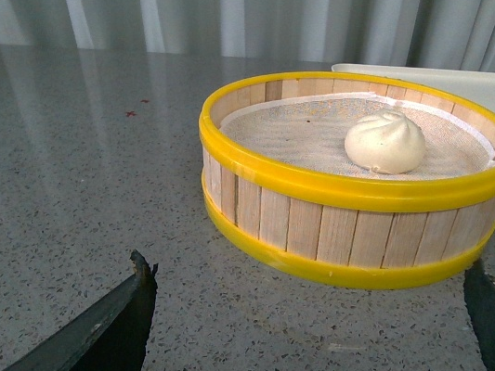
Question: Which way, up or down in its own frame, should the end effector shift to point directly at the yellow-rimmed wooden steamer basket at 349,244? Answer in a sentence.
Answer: To aim directly at the yellow-rimmed wooden steamer basket at 349,244, the end effector must shift, in its own frame, down.

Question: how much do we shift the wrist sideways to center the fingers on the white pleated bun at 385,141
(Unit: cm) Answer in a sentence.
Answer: The left/right gap between the gripper fingers and the white pleated bun at 385,141 measures 6.8 cm to the right.

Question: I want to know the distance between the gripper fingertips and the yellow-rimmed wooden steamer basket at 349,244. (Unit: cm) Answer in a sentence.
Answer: The gap from the gripper tips to the yellow-rimmed wooden steamer basket at 349,244 is around 9.6 cm.

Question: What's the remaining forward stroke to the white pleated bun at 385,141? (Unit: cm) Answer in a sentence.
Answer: The remaining forward travel before the fingers are even with the white pleated bun at 385,141 is 16.4 cm.

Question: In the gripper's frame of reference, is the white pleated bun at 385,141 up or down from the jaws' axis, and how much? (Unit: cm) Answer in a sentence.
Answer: The up/down move of the end effector in its own frame that lines it up with the white pleated bun at 385,141 is 2.1 cm down.

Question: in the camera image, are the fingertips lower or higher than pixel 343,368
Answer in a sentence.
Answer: The fingertips are higher in the camera image.

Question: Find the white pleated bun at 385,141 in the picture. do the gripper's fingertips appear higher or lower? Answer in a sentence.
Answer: In the picture, the gripper's fingertips appear lower than the white pleated bun at 385,141.

